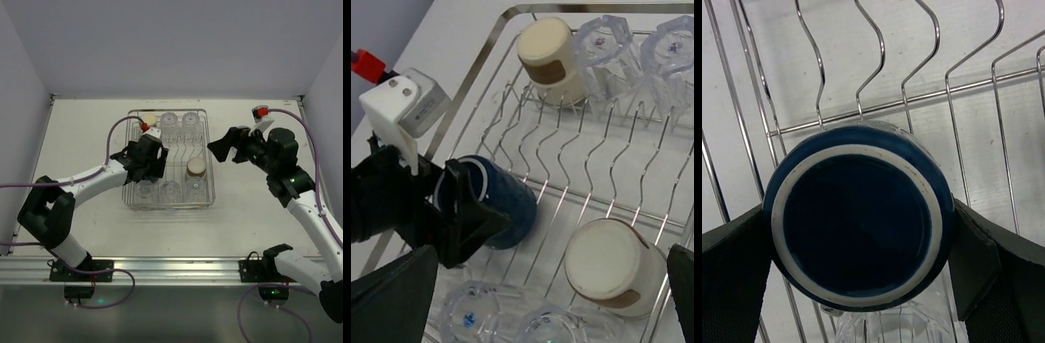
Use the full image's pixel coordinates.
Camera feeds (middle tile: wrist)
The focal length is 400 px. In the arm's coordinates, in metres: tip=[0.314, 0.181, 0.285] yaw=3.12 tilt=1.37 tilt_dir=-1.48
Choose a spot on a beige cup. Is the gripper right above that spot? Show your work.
Beige cup: pixel (550, 59)
Where the gripper would land: (655, 314)
Gap right in the image ≈ -0.082 m
Gap up in the image ≈ 0.278 m
Image right, in the arm's axes = (cos(yaw), sin(yaw)) = (cos(3.12), sin(3.12)) = (-1.000, 0.022)
Image up, in the arm's axes = (-sin(yaw), cos(yaw)) = (-0.022, -1.000)
Move = gap right * image right + gap up * image up = -0.082 * (-1.000, 0.022) + 0.278 * (-0.022, -1.000) = (0.076, -0.280) m
Goal = tip + move = (0.314, 0.181) + (0.076, -0.280) = (0.390, -0.099) m
Length of the move = sqrt(0.076^2 + (-0.280)^2) = 0.290 m
Lined up (within 0.02 m)? 0.290 >= 0.02, so no
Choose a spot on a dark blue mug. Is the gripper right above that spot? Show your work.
Dark blue mug: pixel (518, 204)
Where the gripper would land: (655, 314)
Gap right in the image ≈ -0.144 m
Gap up in the image ≈ 0.134 m
Image right, in the arm's axes = (cos(yaw), sin(yaw)) = (cos(3.12), sin(3.12)) = (-1.000, 0.022)
Image up, in the arm's axes = (-sin(yaw), cos(yaw)) = (-0.022, -1.000)
Move = gap right * image right + gap up * image up = -0.144 * (-1.000, 0.022) + 0.134 * (-0.022, -1.000) = (0.141, -0.137) m
Goal = tip + move = (0.314, 0.181) + (0.141, -0.137) = (0.455, 0.044) m
Length of the move = sqrt(0.141^2 + (-0.137)^2) = 0.197 m
Lined up (within 0.02 m)? 0.197 >= 0.02, so no
